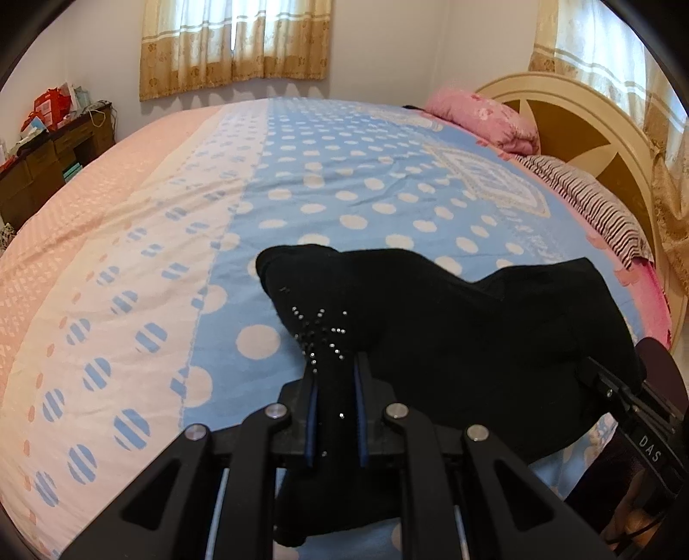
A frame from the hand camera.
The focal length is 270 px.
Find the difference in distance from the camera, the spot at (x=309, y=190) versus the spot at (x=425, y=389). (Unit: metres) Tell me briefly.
by 0.219 m

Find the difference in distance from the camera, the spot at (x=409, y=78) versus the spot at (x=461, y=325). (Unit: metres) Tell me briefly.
by 1.466 m

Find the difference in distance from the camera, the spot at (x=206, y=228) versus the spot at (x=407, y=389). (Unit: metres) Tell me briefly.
by 0.143 m

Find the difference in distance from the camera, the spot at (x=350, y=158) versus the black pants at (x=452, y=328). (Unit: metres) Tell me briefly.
by 0.305 m

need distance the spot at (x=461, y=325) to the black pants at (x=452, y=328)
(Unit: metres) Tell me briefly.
Close to 0.007 m.

